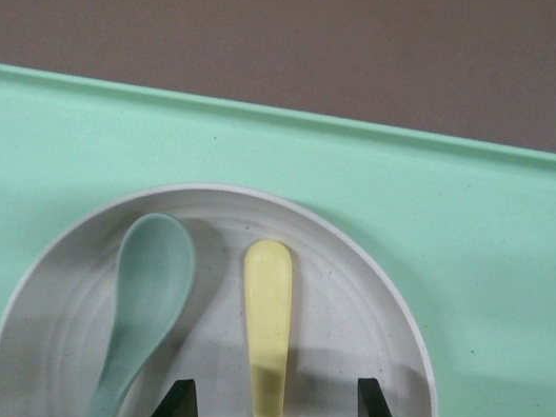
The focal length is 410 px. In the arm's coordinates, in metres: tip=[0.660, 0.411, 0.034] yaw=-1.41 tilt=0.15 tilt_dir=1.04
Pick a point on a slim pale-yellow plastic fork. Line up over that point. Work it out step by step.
Slim pale-yellow plastic fork: pixel (267, 353)
Going straight down, the gripper lands at: (285, 376)
Offset right in the picture ~ -0.007 m
Offset up in the picture ~ 0.011 m
Picture right, in the arm's axes = (cos(yaw), sin(yaw)) = (cos(-1.41), sin(-1.41)) = (0.160, -0.987)
Picture up, in the arm's axes = (-sin(yaw), cos(yaw)) = (0.987, 0.160)
Move = offset right * picture right + offset up * picture up = -0.007 * (0.160, -0.987) + 0.011 * (0.987, 0.160) = (0.010, 0.009) m
Goal = tip + move = (0.660, 0.411) + (0.010, 0.009) = (0.670, 0.420) m
Length of the move = sqrt(0.010**2 + 0.009**2) = 0.013 m
Lined up to begin with (within 0.02 m)? 0.013 < 0.02, so yes
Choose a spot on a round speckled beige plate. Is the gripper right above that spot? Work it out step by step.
Round speckled beige plate: pixel (354, 311)
Going straight down, the gripper lands at: (285, 376)
Offset right in the picture ~ 0.032 m
Offset up in the picture ~ 0.029 m
Picture right, in the arm's axes = (cos(yaw), sin(yaw)) = (cos(-1.41), sin(-1.41)) = (0.160, -0.987)
Picture up, in the arm's axes = (-sin(yaw), cos(yaw)) = (0.987, 0.160)
Move = offset right * picture right + offset up * picture up = 0.032 * (0.160, -0.987) + 0.029 * (0.987, 0.160) = (0.034, -0.027) m
Goal = tip + move = (0.660, 0.411) + (0.034, -0.027) = (0.694, 0.384) m
Length of the move = sqrt(0.034**2 + (-0.027)**2) = 0.043 m
Lined up (within 0.02 m)? 0.043 >= 0.02, so no
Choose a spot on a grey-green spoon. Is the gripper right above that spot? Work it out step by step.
Grey-green spoon: pixel (138, 311)
Going straight down, the gripper lands at: (285, 376)
Offset right in the picture ~ -0.065 m
Offset up in the picture ~ 0.032 m
Picture right, in the arm's axes = (cos(yaw), sin(yaw)) = (cos(-1.41), sin(-1.41)) = (0.160, -0.987)
Picture up, in the arm's axes = (-sin(yaw), cos(yaw)) = (0.987, 0.160)
Move = offset right * picture right + offset up * picture up = -0.065 * (0.160, -0.987) + 0.032 * (0.987, 0.160) = (0.021, 0.069) m
Goal = tip + move = (0.660, 0.411) + (0.021, 0.069) = (0.681, 0.480) m
Length of the move = sqrt(0.021**2 + 0.069**2) = 0.072 m
Lined up (within 0.02 m)? 0.072 >= 0.02, so no
